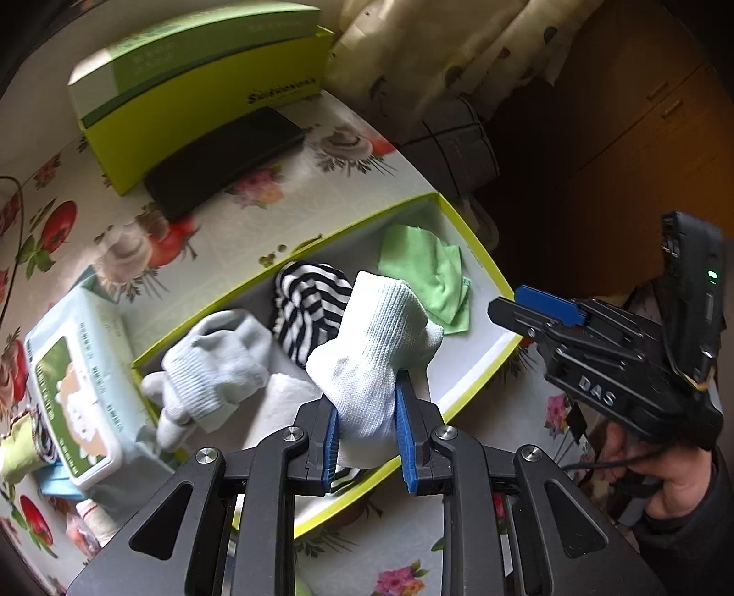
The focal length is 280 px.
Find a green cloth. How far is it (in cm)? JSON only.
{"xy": [416, 257], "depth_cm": 23.0}
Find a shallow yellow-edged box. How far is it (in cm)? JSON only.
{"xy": [467, 359], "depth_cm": 23.3}
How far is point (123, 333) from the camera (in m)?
0.15
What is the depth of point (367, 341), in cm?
10.5
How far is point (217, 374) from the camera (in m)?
0.14
